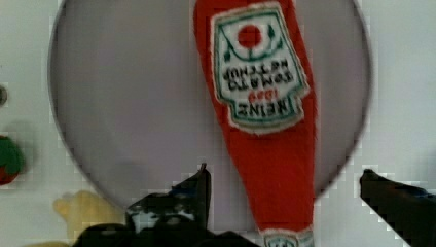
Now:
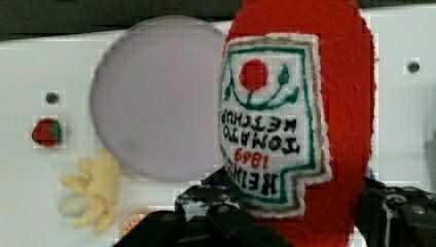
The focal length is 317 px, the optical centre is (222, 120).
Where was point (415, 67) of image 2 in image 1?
out of view
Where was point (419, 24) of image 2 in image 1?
out of view
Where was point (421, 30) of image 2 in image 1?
out of view
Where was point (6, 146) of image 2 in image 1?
out of view
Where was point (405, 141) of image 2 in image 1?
out of view
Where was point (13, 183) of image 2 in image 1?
out of view
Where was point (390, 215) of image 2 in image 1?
on the gripper
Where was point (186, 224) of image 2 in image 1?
on the gripper
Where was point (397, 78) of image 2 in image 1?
out of view
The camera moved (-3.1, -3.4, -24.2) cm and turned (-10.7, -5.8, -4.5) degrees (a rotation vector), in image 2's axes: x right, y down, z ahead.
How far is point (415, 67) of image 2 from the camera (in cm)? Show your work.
Match in image 1: out of view, so can't triangulate
Estimated depth: about 45.1 cm
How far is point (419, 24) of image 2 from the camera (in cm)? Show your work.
Match in image 1: out of view, so can't triangulate
Estimated depth: about 44.3 cm
